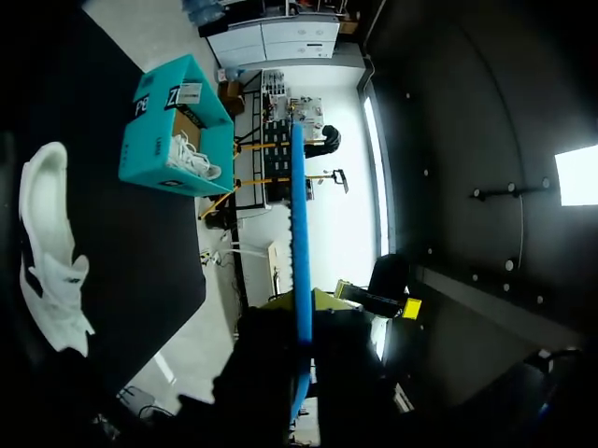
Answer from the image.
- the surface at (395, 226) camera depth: 9.9 feet
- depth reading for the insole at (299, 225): 0.3 feet
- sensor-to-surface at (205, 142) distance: 2.2 feet
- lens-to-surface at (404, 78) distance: 8.8 feet
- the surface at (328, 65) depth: 8.5 feet
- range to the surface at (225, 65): 7.5 feet
